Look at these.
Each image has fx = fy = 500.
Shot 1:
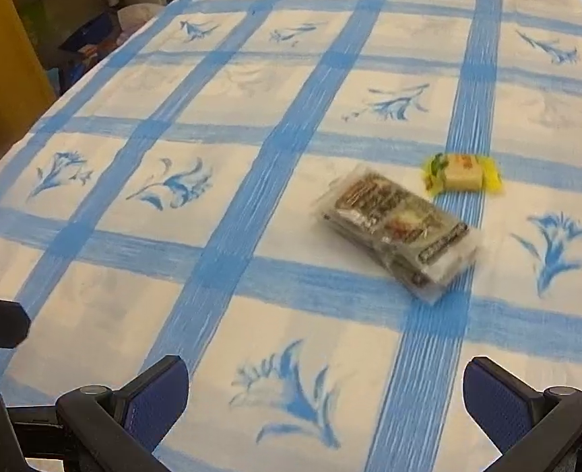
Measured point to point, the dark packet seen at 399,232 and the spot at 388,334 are 49 mm apart.
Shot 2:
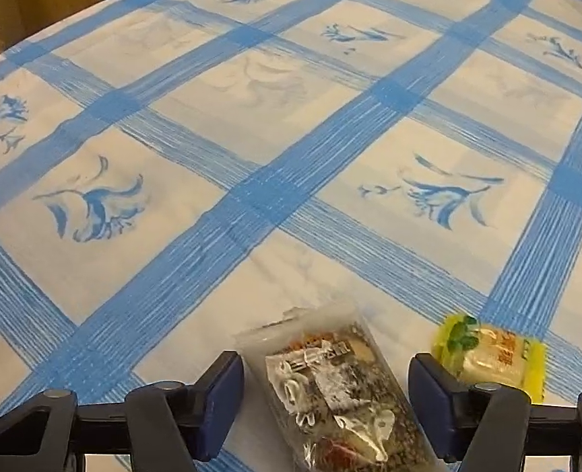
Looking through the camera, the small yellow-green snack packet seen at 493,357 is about 161 mm away.
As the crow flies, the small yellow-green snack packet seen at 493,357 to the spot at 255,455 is 87 mm.
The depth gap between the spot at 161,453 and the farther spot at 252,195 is 154 mm.
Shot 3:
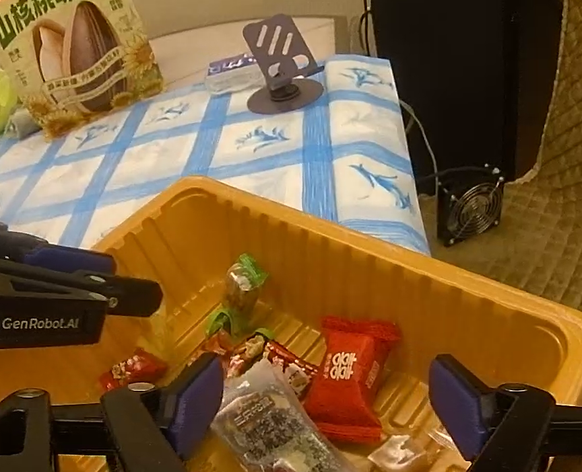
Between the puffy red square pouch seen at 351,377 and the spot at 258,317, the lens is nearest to the puffy red square pouch seen at 351,377.
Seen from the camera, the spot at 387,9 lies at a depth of 876 mm.
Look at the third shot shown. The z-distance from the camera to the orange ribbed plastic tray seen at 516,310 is 197 mm.
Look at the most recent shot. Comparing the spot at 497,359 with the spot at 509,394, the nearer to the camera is the spot at 509,394.
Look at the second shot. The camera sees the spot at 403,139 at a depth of 254 mm.
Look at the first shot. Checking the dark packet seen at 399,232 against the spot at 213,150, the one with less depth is the dark packet seen at 399,232.
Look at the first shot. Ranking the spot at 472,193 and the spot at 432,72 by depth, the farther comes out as the spot at 432,72.
